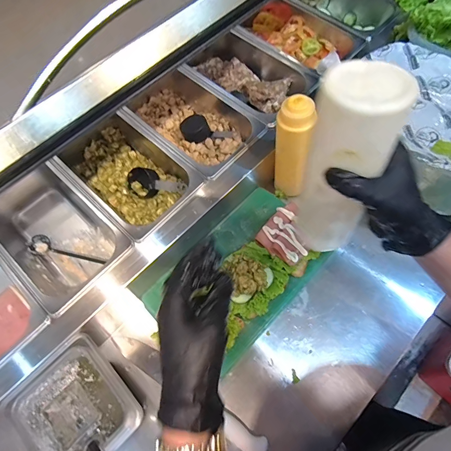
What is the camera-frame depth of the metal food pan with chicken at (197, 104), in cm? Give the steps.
Edge pixels: (138, 95), (226, 165)
Physical span parallel to the image plane: about 25.2 cm
Span in pixels = sqrt((226 - 138)^2 + (165 - 95)^2) = 112 px
Focal length: about 320 px
Depth = focal length * physical span / span in pixels = 320 * 25.2 / 112 = 72.0 cm
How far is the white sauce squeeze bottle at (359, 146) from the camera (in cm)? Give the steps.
Edge pixels: (388, 63), (303, 246)
Physical span parallel to the image plane: about 22.2 cm
Span in pixels = sqrt((388 - 303)^2 + (246 - 63)^2) = 202 px
Depth = focal length * physical span / span in pixels = 320 * 22.2 / 202 = 35.2 cm
